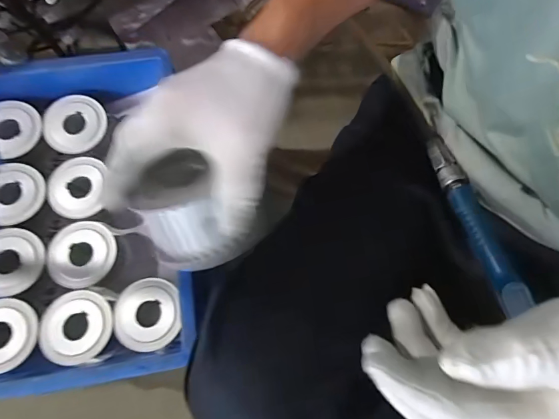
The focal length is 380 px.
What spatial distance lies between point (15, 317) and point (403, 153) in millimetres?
482

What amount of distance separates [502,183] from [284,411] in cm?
26.4

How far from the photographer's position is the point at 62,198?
1.701 feet

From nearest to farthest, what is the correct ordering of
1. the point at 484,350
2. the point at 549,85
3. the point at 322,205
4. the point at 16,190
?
the point at 484,350 < the point at 549,85 < the point at 322,205 < the point at 16,190

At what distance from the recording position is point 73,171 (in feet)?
1.737

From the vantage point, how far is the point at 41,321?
472 mm

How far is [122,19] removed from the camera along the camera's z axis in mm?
825

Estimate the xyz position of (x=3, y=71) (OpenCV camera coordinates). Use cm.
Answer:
(-35.4, -17.8, 51.3)

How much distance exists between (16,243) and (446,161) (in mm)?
515

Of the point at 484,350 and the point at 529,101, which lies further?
the point at 529,101

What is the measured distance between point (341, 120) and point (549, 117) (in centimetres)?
64.0

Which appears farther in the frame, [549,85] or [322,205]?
[322,205]

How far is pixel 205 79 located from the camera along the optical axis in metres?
0.240

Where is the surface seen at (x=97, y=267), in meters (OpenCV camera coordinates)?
(-0.228, 0.073, 0.494)

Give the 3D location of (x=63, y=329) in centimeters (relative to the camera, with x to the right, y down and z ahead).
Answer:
(-25.5, 14.3, 46.8)

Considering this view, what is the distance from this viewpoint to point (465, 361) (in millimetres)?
158

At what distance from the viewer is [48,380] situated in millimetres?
414

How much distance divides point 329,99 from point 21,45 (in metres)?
0.665

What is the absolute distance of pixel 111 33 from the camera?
867 mm

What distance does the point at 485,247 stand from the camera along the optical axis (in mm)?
309

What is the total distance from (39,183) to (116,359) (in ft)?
0.822

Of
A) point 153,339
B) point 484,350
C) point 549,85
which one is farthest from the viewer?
point 153,339

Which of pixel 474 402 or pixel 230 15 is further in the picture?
pixel 230 15
